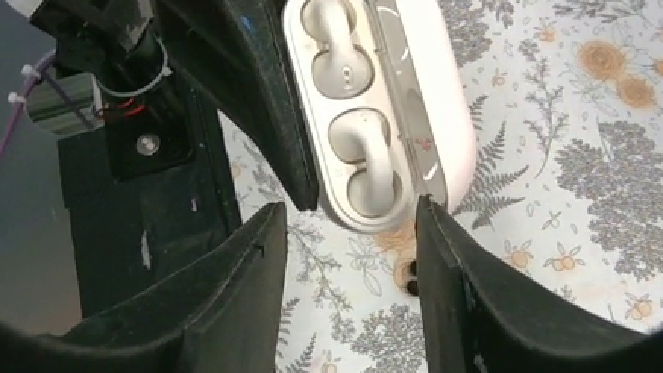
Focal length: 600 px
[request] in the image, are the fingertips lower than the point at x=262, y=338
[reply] No.
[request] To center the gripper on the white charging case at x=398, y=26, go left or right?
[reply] For the white charging case at x=398, y=26, it's right.
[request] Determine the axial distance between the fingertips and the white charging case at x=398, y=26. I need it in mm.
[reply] 29 mm along the approach axis.
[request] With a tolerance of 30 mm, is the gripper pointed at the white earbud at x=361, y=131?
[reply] Yes.
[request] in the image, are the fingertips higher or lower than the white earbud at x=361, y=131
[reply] The fingertips are lower in the image.
